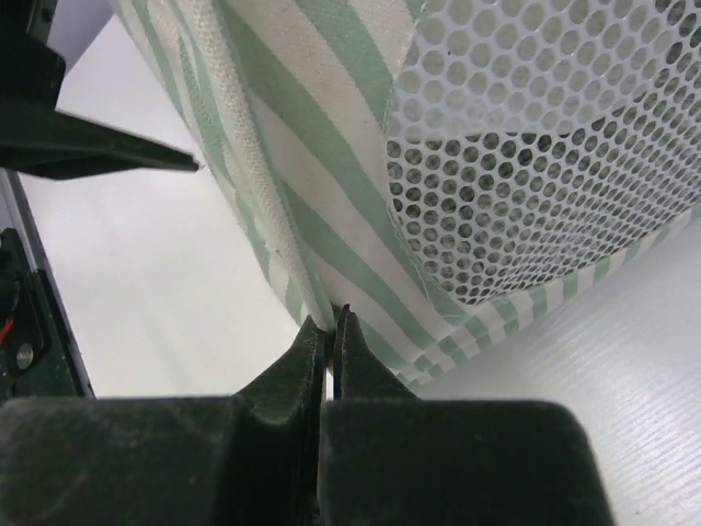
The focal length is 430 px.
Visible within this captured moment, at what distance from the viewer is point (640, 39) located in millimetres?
137

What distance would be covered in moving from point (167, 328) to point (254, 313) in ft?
0.351

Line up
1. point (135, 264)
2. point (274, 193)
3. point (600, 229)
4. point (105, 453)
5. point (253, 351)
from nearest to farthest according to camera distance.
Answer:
point (105, 453), point (274, 193), point (600, 229), point (253, 351), point (135, 264)

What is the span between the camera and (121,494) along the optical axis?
0.098 ft

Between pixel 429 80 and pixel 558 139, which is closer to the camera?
pixel 429 80

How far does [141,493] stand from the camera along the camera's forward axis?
0.098 feet

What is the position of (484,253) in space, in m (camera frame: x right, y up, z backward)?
(0.055, 0.005, -0.181)

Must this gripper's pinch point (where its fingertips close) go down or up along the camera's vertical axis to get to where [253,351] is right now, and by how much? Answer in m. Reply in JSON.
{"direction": "down", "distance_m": 0.054}

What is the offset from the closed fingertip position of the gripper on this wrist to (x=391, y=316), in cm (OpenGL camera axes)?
(2.2, -0.2, -3.1)

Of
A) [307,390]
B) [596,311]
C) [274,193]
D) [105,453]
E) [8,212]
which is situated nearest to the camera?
[105,453]

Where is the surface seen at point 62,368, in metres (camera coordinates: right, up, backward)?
(-0.326, -0.116, -0.477)

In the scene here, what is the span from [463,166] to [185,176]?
367mm

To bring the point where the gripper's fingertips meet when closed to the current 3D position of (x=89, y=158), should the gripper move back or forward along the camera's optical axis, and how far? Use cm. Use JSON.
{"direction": "forward", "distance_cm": 5.1}

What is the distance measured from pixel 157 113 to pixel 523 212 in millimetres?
452

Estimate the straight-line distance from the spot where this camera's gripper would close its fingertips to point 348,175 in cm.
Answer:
5.0

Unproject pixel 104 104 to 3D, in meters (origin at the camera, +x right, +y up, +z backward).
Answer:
(-0.313, 0.202, -0.535)

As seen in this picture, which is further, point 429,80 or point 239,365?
point 239,365

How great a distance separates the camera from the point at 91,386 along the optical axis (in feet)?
1.530

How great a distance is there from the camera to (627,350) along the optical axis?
0.252m

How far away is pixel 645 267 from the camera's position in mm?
256

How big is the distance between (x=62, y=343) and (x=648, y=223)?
22.28 inches

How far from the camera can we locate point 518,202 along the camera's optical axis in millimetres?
168

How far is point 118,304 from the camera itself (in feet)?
1.499

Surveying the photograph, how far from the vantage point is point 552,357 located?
269mm

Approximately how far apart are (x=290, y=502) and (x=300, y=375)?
3.0 centimetres

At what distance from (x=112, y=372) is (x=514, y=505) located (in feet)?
1.634

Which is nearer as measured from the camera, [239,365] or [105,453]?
[105,453]
